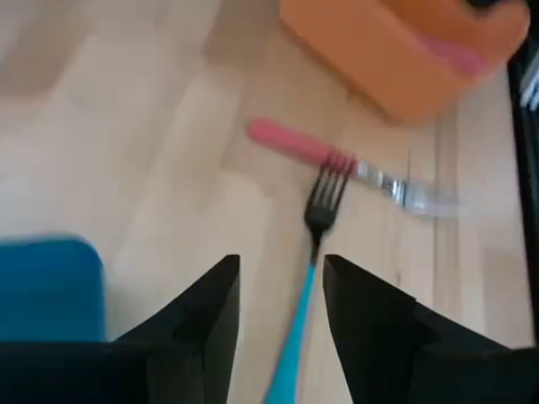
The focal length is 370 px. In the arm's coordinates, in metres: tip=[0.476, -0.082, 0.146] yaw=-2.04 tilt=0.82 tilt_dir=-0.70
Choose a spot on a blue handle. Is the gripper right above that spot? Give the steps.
Blue handle: at (282, 388)
Spot straight below the gripper: (210, 328)
Error right in the image ≈ 0.048 m
Error up in the image ≈ -0.036 m
Image right, in the arm's axes = (cos(yaw), sin(yaw)) = (cos(-2.04), sin(-2.04)) = (-0.452, -0.892)
Image up, in the arm's axes = (-sin(yaw), cos(yaw)) = (0.892, -0.452)
Move = error right × image right + error up × image up = 0.048 × (-0.452, -0.892) + (-0.036) × (0.892, -0.452) = (-0.054, -0.027) m
Goal = tip + move = (0.476, -0.082) + (-0.054, -0.027) = (0.422, -0.109) m
Length of the move = √((-0.054)² + (-0.027)²) = 0.060 m
Lined up (within 0.02 m)? 0.060 ≥ 0.02, so no
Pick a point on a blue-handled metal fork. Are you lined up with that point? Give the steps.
Blue-handled metal fork: at (329, 186)
Spot straight below the gripper: (210, 328)
Error right in the image ≈ 0.093 m
Error up in the image ≈ 0.112 m
Image right, in the arm's axes = (cos(yaw), sin(yaw)) = (cos(-2.04), sin(-2.04)) = (-0.452, -0.892)
Image up, in the arm's axes = (-sin(yaw), cos(yaw)) = (0.892, -0.452)
Move = error right × image right + error up × image up = 0.093 × (-0.452, -0.892) + 0.112 × (0.892, -0.452) = (0.058, -0.134) m
Goal = tip + move = (0.476, -0.082) + (0.058, -0.134) = (0.534, -0.216) m
Length of the move = √(0.058² + (-0.134)²) = 0.146 m
Lined up (within 0.02 m)? 0.146 ≥ 0.02, so no
